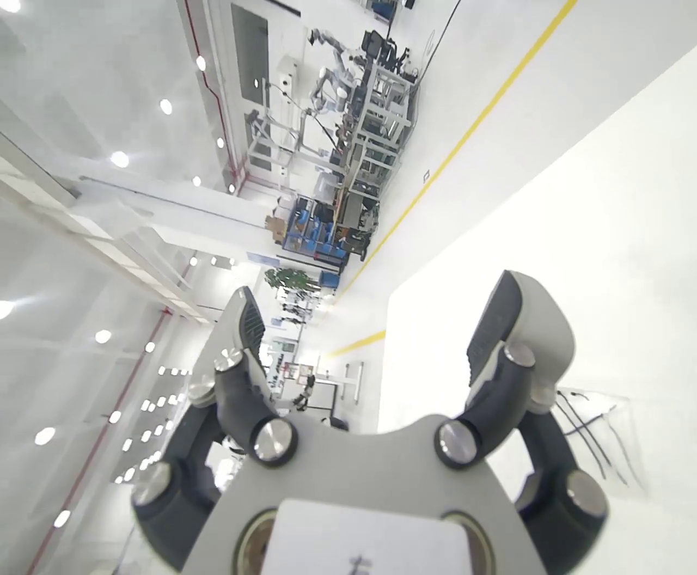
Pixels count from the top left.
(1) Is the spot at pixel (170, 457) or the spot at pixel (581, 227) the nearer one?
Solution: the spot at pixel (170, 457)
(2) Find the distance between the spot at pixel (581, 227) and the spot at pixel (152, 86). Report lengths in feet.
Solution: 21.6 feet
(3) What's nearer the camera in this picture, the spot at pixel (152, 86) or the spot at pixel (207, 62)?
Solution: the spot at pixel (152, 86)
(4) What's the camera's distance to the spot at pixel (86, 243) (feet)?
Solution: 13.8 feet
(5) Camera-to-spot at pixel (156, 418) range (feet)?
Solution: 18.3 feet
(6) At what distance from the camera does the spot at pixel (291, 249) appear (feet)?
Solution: 17.3 feet
